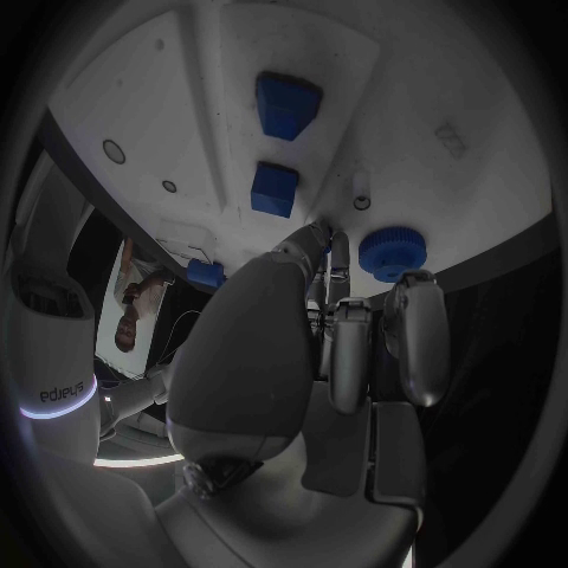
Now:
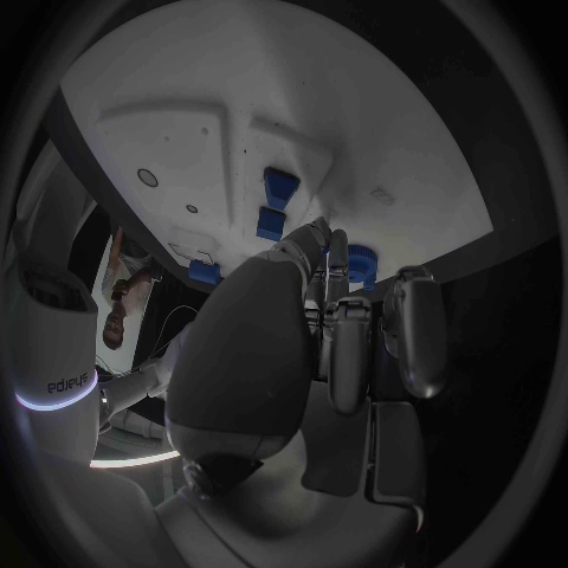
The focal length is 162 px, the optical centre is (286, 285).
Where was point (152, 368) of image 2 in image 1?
[159, 375]
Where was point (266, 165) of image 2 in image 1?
[259, 69]
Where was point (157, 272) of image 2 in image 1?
[170, 275]
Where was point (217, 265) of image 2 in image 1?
[218, 265]
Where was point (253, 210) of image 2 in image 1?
[247, 168]
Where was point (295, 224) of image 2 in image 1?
[314, 190]
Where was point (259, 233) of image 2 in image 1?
[256, 204]
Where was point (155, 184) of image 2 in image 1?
[123, 158]
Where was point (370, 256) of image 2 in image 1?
[420, 243]
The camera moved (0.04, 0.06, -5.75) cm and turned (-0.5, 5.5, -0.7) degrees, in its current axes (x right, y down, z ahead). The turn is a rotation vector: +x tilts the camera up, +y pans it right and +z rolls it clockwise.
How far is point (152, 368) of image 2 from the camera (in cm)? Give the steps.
In image 1: (159, 375)
Lens distortion: too large to triangulate
Depth by eye: about 46.1 cm
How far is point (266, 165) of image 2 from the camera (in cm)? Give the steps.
In image 1: (259, 69)
Lens distortion: too large to triangulate
Depth by eye: about 9.3 cm
